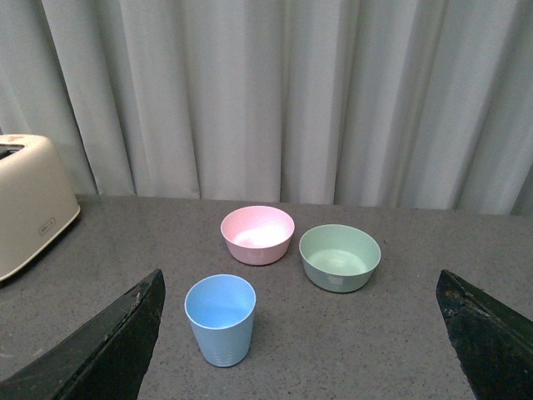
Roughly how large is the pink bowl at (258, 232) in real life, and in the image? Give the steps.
True span ≈ 11.4 cm
Opposite edges: (222, 235), (291, 235)
Apparent span = 291 − 222 = 69 px
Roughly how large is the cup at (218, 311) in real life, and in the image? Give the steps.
True span ≈ 9.9 cm
Opposite edges: (211, 363), (224, 274)
Apparent span = √((224 − 211)² + (363 − 274)²) = 90 px
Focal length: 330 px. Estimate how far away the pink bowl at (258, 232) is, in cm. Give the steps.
Depth = focal length × true span ÷ apparent span = 330 × 11.4 ÷ 69 = 54.5 cm
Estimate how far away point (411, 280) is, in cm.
50.0
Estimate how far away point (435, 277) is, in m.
0.506
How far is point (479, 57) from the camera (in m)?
0.544
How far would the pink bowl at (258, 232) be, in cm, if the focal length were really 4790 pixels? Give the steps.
Depth = focal length × true span ÷ apparent span = 4790 × 11.4 ÷ 69 = 791.4 cm
